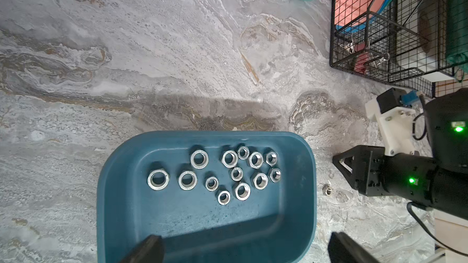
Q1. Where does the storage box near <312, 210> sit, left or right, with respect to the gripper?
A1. Right, judging by the image.

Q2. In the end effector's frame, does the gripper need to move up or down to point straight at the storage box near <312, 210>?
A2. Move the gripper down.

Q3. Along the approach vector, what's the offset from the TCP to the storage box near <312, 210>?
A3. Around 0.117 m to go.

